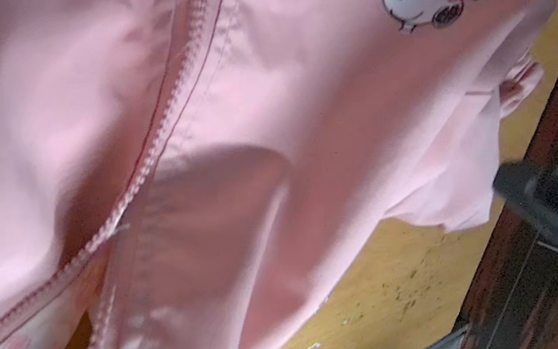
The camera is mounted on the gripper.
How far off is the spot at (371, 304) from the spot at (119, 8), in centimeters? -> My estimate is 37.2cm.
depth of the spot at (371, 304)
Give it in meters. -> That's 0.448m.
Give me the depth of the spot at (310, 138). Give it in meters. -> Close to 0.236m.
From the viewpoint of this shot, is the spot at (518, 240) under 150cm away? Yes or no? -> Yes
